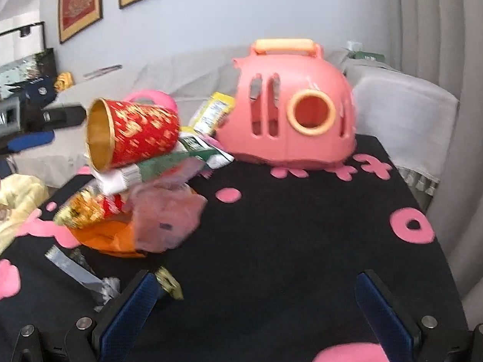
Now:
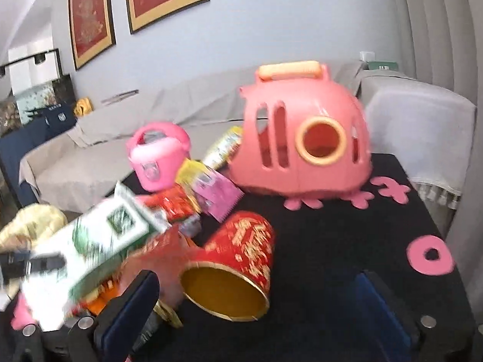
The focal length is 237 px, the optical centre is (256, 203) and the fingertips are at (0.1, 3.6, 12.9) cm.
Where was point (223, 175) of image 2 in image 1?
[211, 142]
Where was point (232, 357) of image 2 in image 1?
[228, 317]
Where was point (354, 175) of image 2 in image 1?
[339, 148]
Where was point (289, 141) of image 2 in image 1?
[280, 111]
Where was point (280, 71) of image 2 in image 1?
[275, 46]
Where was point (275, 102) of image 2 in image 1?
[269, 73]
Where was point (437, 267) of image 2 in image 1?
[419, 236]
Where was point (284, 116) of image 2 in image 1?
[277, 87]
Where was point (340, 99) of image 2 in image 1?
[331, 76]
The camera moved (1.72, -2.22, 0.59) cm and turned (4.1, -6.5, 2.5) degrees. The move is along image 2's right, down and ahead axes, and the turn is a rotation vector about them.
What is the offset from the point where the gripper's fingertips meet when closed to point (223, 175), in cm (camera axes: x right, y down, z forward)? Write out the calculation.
In image 1: (211, 142)
Lens distortion: too large to triangulate
Estimated depth ≈ 35.9 cm
Right of the camera = (x - centre x) * depth / focal length = (223 - 256) * 35.9 / 237 = -5.0 cm
Down from the camera = (y - centre y) * depth / focal length = (175 - 203) * 35.9 / 237 = -4.2 cm
From the fingertips = (right, down, depth) - fingertips = (-5.0, -4.2, 35.9) - (0.1, 3.6, 12.9) = (-5.1, -7.8, 23.0) cm
Would closing now pinch that exact spot? no
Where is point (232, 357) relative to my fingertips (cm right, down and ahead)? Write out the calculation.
In image 1: (228, 317)
Lens distortion: large, but it has little effect on this depth
Corrected for the turn = (228, 317) rotated by (-4.1, 6.5, -2.5) degrees = (260, 338)
Disparity in x = 260 - 232 = 28 px
Pixels from centre = 260 - 256 = 4 px
Depth = (focal length * move right - pixels from centre * move ahead) / disparity = (237 * 1.72 - 4 * 0.59) / 28 = (407.64 - 2.36) / 28 = 405.28 / 28 = 14.5 cm
Right of the camera ≈ -1.7 cm
Down from the camera ≈ 11.3 cm
From the fingertips = (right, down, depth) - fingertips = (-1.7, 11.3, 14.5) - (0.1, 3.6, 12.9) = (-1.8, 7.7, 1.6) cm
Would closing now pinch that exact spot? no
